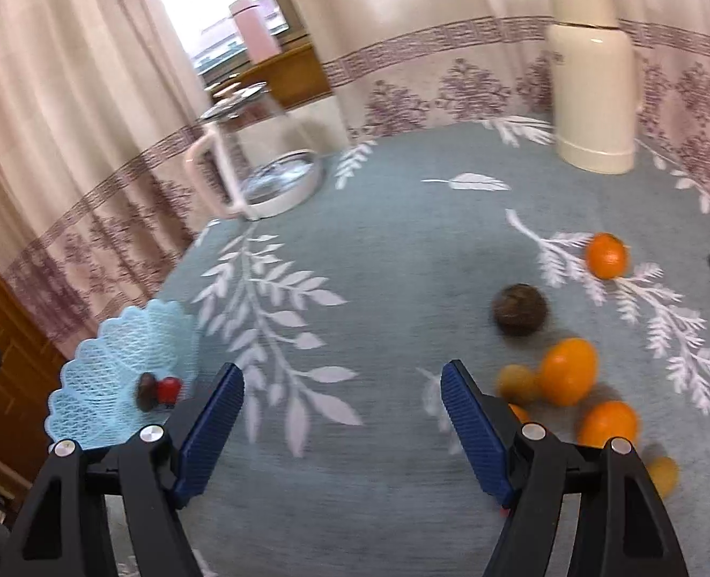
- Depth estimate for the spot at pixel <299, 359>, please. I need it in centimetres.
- 27.6 cm.
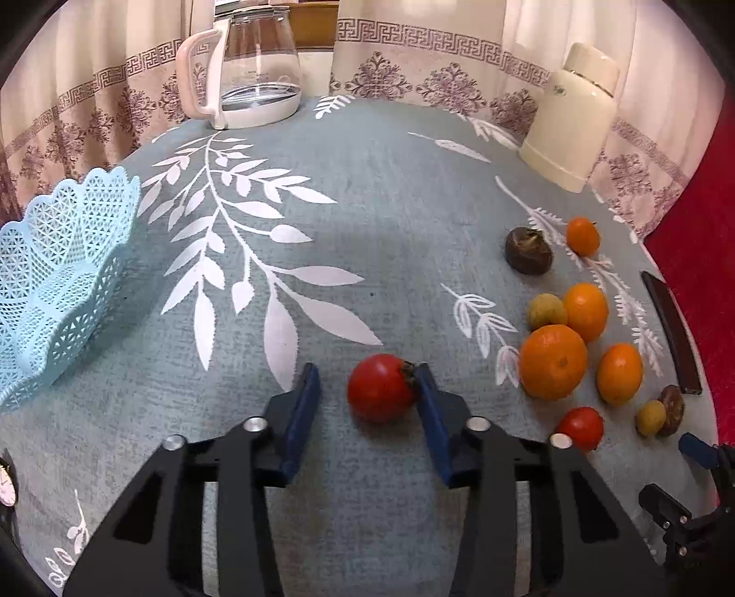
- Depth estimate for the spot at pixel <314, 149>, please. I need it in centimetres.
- 26.6 cm.
